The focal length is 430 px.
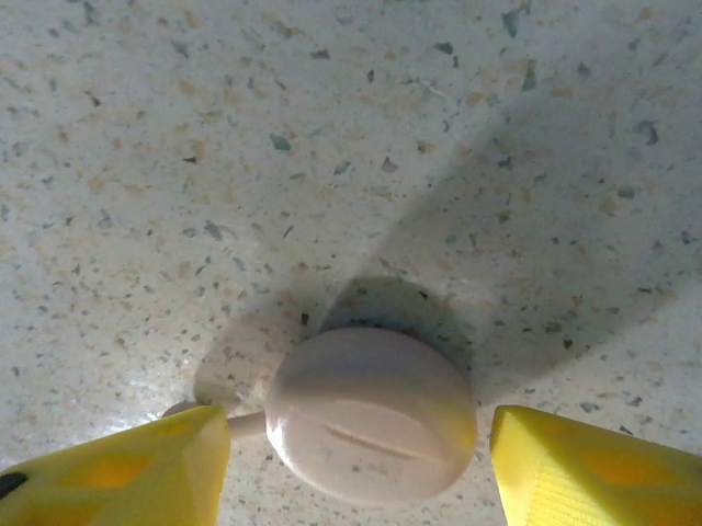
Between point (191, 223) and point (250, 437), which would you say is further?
point (250, 437)

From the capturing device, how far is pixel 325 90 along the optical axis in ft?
0.248

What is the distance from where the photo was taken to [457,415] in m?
0.092

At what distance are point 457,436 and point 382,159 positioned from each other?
60 millimetres

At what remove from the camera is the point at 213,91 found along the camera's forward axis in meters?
0.079

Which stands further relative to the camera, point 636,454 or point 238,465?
point 238,465

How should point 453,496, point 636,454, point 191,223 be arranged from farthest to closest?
point 453,496 > point 191,223 > point 636,454

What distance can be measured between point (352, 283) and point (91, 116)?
0.209 ft

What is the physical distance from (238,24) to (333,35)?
0.055 ft

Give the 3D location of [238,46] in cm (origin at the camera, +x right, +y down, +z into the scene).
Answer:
(-2.0, -3.9, 7.4)

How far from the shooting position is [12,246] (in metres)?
0.109

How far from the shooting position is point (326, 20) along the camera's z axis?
70 mm

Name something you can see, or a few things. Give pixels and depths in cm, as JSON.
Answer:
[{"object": "round pale pink charging case", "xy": [373, 427], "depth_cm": 9.1}]

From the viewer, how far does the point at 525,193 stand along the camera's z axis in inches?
3.10

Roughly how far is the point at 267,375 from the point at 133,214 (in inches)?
2.08

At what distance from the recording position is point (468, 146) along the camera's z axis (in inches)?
3.00

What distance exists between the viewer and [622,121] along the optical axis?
7.0 centimetres

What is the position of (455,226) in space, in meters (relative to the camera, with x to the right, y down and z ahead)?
(0.020, -0.008, 0.085)
